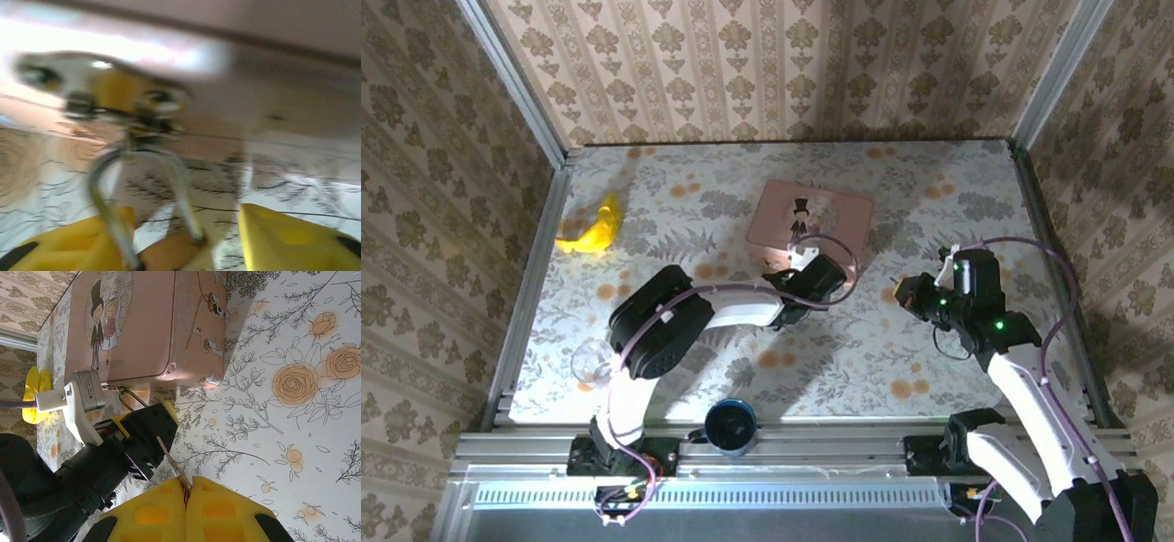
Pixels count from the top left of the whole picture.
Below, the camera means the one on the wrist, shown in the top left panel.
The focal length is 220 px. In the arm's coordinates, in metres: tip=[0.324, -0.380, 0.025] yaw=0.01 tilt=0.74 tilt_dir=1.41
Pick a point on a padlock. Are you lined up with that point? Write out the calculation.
Padlock: at (169, 255)
Going straight down, the gripper lands at: (185, 215)
Offset right in the picture ≈ -0.007 m
Offset up in the picture ≈ -0.016 m
Picture right, in the arm's axes = (cos(yaw), sin(yaw)) = (cos(0.01), sin(0.01)) = (1.000, 0.010)
Picture up, in the arm's axes = (-sin(yaw), cos(yaw)) = (-0.010, 1.000)
Move = offset right × picture right + offset up × picture up = -0.007 × (1.000, 0.010) + (-0.016) × (-0.010, 1.000) = (-0.007, -0.016) m
Target = tip + move = (0.324, -0.380) + (-0.007, -0.016) = (0.317, -0.396) m
Length of the move = √((-0.007)² + (-0.016)²) = 0.017 m
Lined up (within 0.02 m)? 0.017 < 0.02, so yes
